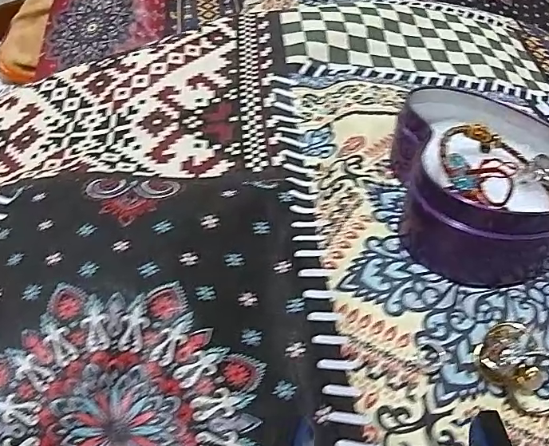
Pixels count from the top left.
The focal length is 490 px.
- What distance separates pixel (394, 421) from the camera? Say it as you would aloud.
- One hundred thirty-six millimetres
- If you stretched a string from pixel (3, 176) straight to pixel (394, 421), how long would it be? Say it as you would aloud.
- Two hundred twenty-two millimetres
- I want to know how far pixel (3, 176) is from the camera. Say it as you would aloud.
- Two hundred thirty-one millimetres
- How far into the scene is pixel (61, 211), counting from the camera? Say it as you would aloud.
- One hundred ninety-nine millimetres
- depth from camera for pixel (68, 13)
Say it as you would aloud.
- Five hundred thirty-four millimetres
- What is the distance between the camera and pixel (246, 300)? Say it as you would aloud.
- One hundred eighty-four millimetres
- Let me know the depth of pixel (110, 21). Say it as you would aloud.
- Five hundred thirty-two millimetres
